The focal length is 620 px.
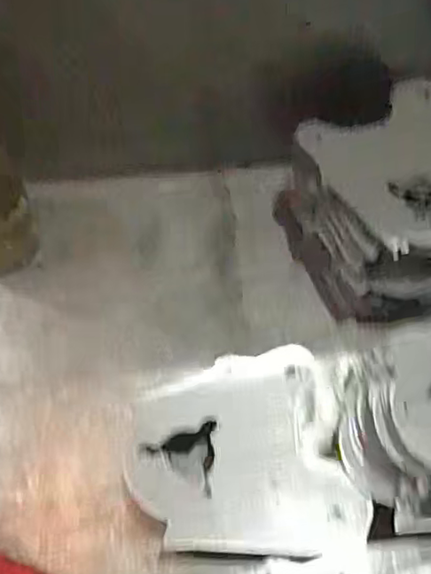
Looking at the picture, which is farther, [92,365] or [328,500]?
[92,365]

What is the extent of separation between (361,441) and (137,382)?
174mm

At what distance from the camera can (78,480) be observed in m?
0.442

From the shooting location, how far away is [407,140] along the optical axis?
1.539ft

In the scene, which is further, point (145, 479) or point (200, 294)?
point (200, 294)

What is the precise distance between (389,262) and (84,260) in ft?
0.800

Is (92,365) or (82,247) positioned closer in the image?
(92,365)

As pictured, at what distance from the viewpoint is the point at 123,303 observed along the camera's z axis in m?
0.502

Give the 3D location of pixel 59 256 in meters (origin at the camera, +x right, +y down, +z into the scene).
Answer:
(-0.127, -0.024, 0.522)

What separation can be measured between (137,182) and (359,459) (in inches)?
12.54

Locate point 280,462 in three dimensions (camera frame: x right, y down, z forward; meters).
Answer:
(0.042, 0.113, 0.392)

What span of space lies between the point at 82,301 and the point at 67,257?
4.3 cm

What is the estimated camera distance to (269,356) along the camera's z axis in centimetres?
44.4

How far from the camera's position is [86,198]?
0.559 meters

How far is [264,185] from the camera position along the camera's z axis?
570 mm

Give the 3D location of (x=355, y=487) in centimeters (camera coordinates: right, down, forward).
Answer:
(8.8, 12.7, 38.1)

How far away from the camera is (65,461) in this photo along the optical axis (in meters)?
0.450

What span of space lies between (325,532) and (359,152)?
0.271 m

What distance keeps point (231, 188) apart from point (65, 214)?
0.478 ft

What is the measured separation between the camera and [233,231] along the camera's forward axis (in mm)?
544

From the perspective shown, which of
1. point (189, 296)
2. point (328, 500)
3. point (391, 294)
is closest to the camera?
point (328, 500)

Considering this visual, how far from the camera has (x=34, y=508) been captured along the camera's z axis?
43.7 cm

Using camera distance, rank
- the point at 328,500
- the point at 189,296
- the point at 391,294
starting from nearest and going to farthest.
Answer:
the point at 328,500
the point at 391,294
the point at 189,296
